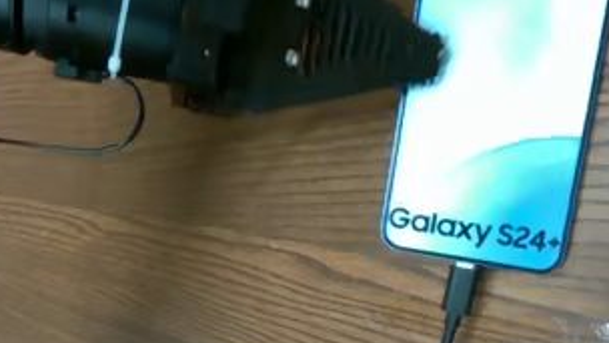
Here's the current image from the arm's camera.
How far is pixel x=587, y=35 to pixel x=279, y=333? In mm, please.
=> 213
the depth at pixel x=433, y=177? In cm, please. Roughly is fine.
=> 30
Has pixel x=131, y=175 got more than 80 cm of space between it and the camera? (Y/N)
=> N
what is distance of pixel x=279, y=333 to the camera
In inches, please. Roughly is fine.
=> 14
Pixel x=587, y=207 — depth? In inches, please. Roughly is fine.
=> 11
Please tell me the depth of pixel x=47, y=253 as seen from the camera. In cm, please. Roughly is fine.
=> 50
